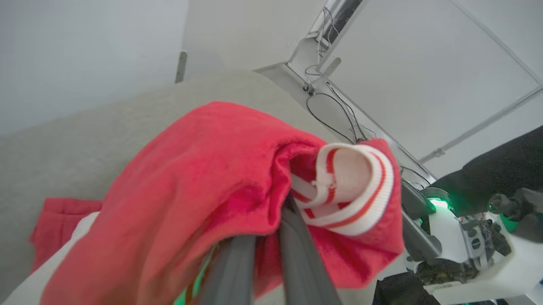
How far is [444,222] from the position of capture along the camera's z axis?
22.0 centimetres

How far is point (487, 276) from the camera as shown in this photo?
0.17 m

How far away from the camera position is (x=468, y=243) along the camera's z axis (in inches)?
7.77

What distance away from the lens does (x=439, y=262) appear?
185 millimetres

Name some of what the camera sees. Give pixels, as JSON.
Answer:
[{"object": "garment", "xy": [200, 181]}]

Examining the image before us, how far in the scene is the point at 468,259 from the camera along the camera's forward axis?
18.4 cm

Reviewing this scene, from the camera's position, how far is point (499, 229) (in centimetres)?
18.8

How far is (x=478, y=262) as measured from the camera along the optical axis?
180mm

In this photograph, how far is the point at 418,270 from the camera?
0.658 feet
